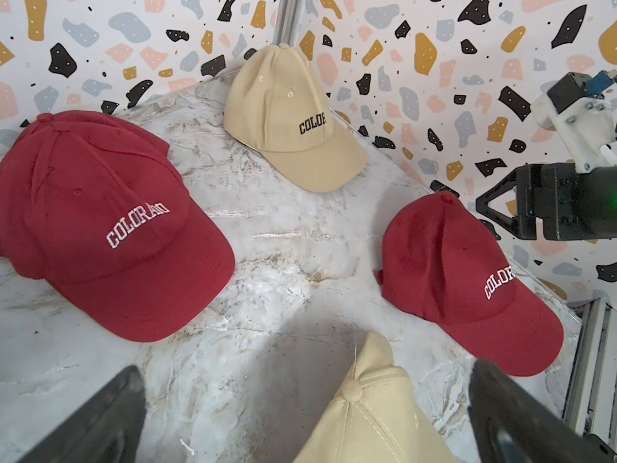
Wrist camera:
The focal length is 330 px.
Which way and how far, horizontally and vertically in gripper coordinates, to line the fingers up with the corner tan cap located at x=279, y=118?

3.9 cm left; 4.3 cm down

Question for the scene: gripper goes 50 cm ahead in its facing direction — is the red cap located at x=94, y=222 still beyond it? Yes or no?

no

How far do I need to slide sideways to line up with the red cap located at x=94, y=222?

20.6 cm left

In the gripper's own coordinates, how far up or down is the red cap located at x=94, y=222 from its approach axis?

7.9 cm down

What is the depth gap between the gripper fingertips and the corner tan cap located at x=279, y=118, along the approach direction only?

43.9 cm

